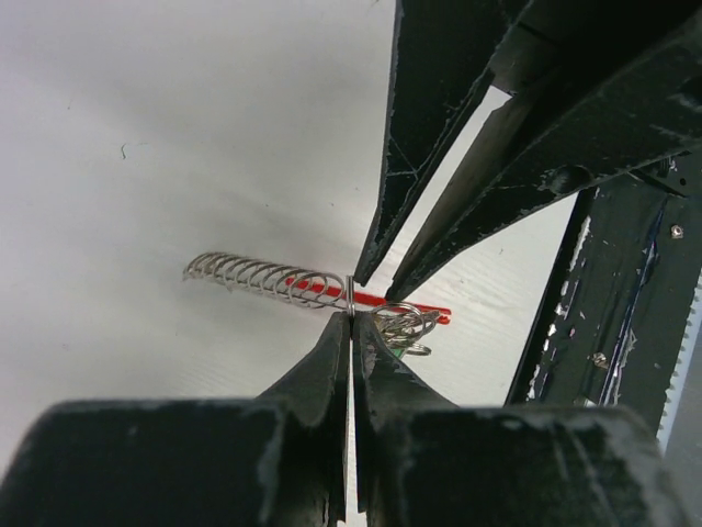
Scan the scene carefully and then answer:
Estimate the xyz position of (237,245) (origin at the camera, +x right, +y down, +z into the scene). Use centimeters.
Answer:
(-7.8, -1.1, 27.8)

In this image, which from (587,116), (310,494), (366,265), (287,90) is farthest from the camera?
(287,90)

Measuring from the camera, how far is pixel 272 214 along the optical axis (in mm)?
284

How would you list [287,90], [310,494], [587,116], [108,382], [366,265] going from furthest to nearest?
[287,90] → [108,382] → [366,265] → [587,116] → [310,494]

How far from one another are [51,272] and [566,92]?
0.286m

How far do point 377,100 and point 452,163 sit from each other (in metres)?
0.070

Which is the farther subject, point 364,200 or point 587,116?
point 364,200

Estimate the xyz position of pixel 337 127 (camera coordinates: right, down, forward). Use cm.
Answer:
(-1.4, -9.4, 29.8)

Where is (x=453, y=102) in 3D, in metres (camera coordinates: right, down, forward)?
(0.019, -0.032, 0.085)

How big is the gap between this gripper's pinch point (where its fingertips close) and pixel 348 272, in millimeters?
143

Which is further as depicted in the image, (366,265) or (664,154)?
(366,265)

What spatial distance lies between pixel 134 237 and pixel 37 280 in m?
0.059

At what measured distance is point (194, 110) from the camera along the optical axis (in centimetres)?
27.9

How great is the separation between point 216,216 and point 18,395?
15.3 cm

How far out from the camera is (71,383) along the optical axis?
9.88 inches

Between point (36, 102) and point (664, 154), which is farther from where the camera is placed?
point (36, 102)

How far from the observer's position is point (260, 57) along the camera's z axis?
0.956ft

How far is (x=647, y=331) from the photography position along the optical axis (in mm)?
334

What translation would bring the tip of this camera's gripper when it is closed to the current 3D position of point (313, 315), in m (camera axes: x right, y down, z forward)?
(-0.027, 0.016, 0.135)

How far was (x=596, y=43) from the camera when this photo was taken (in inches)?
3.07

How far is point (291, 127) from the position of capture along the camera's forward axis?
292 millimetres

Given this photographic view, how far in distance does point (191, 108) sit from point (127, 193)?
2.72 inches

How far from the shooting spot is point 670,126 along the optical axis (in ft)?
0.216

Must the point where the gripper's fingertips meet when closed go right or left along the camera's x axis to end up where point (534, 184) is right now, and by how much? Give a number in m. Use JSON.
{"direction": "right", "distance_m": 0.041}

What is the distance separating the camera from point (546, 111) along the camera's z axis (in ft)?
0.270

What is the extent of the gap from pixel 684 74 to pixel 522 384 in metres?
0.289

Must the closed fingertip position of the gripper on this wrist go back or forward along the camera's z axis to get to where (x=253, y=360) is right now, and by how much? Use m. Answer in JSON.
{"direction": "forward", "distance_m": 0.125}
